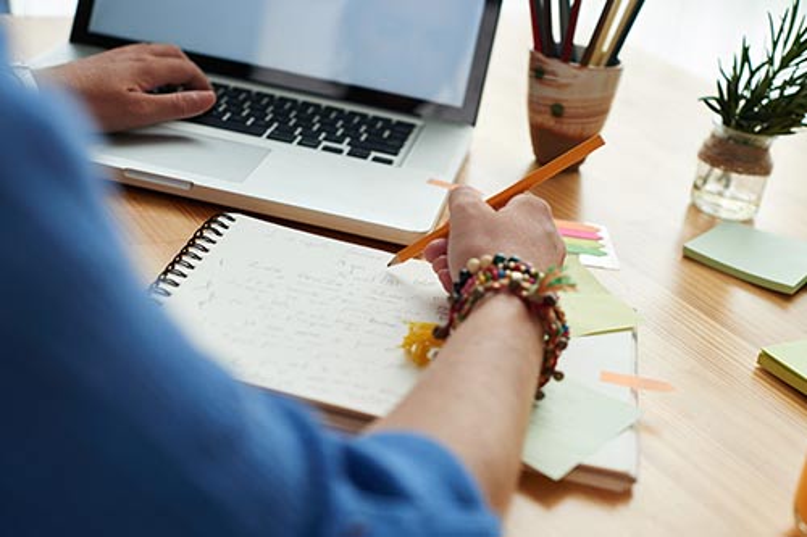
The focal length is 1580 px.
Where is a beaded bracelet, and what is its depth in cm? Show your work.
Position in the image: (501, 281)
Edge pixels: (410, 323), (573, 286)
Size in the image = √((573 − 410)² + (323 − 286)²) = 167 px
Physical size ≈ 9.9 cm
Depth = focal length × physical size ÷ size in the image = 1580 × 9.9 ÷ 167 = 93.7 cm
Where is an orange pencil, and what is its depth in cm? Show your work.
Position in the image: (509, 192)
Edge pixels: (388, 265), (601, 139)
Size in the image = √((601 − 388)² + (265 − 139)²) = 247 px
Physical size ≈ 16.8 cm
Depth = focal length × physical size ÷ size in the image = 1580 × 16.8 ÷ 247 = 107.5 cm
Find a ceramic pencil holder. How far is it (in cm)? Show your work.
Position in the image: (567, 104)
Edge pixels: (536, 158), (588, 66)
Size in the image = √((588 − 536)² + (158 − 66)²) = 106 px
Physical size ≈ 8.6 cm
Depth = focal length × physical size ÷ size in the image = 1580 × 8.6 ÷ 106 = 128.2 cm
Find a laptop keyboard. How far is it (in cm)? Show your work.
Position in the image: (307, 124)
Edge pixels: (188, 120), (405, 142)
Size in the image = √((405 − 188)² + (142 − 120)²) = 218 px
Physical size ≈ 17.8 cm
Depth = focal length × physical size ÷ size in the image = 1580 × 17.8 ÷ 218 = 129.0 cm
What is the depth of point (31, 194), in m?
0.650
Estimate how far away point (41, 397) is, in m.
0.660
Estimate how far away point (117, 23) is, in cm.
139.4
